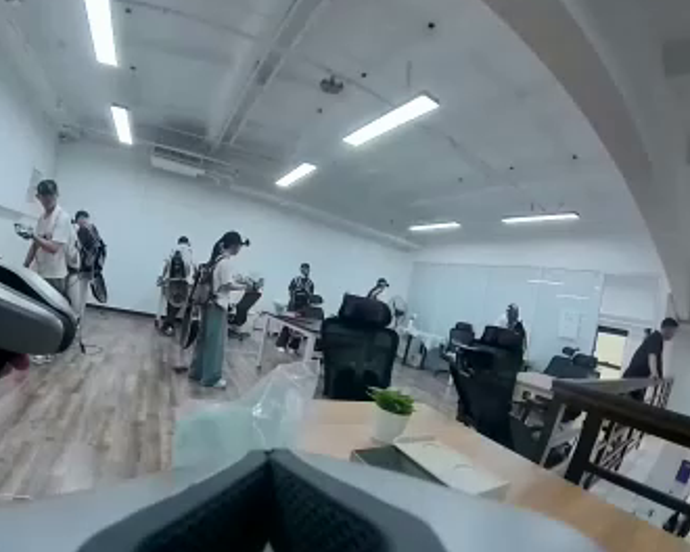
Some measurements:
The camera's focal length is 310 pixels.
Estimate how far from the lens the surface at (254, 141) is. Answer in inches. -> 199.8 inches
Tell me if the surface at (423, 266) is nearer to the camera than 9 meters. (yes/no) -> Yes
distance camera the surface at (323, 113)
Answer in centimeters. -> 426.2 centimeters
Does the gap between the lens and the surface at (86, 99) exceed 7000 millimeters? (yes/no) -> No
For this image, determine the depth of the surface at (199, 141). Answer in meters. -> 4.854 meters
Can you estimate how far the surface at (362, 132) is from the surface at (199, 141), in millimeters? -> 3264 millimeters
